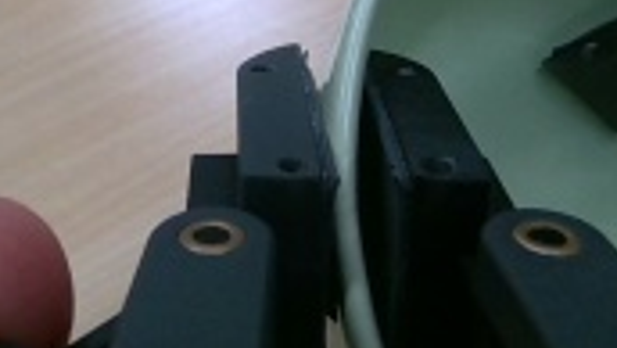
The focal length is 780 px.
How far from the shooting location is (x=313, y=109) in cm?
9.0

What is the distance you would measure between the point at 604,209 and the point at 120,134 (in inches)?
7.34

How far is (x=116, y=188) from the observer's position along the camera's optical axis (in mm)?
278

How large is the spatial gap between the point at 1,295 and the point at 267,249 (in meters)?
0.024

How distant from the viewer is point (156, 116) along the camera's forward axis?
0.297 meters

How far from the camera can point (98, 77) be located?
31.9 centimetres

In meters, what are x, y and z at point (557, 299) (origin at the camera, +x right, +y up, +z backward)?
(0.020, -0.010, -0.065)

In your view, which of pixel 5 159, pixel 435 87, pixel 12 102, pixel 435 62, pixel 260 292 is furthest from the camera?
pixel 12 102

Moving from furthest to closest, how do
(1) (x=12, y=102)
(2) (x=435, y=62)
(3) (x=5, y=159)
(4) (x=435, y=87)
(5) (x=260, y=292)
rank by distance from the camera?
1. (1) (x=12, y=102)
2. (3) (x=5, y=159)
3. (2) (x=435, y=62)
4. (4) (x=435, y=87)
5. (5) (x=260, y=292)

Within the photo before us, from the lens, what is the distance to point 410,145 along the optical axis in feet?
0.265

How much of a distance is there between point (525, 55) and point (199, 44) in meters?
0.191

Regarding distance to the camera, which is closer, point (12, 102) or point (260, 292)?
point (260, 292)

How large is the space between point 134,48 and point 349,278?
0.265 metres

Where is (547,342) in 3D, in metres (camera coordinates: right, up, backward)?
(0.018, -0.012, -0.061)

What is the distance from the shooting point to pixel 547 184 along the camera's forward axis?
0.163m

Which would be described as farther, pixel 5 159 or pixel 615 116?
pixel 5 159

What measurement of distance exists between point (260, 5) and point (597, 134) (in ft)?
0.634

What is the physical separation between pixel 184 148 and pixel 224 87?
1.24 inches

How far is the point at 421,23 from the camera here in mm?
136

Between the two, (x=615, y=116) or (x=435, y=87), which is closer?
(x=435, y=87)

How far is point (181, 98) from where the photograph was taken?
30.1cm

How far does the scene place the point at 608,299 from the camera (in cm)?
6.5

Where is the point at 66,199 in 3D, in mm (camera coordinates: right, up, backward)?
(-87, -9, -279)
